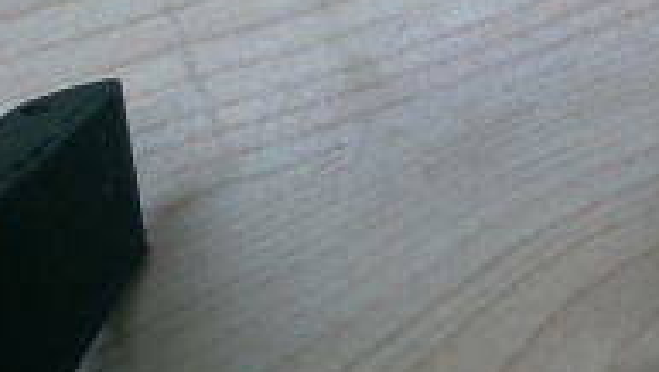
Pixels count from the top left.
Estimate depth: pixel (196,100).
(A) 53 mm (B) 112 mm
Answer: B
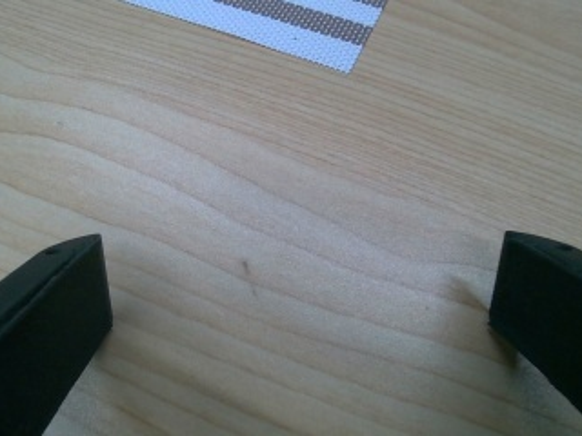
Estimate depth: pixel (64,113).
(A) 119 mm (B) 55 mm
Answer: A
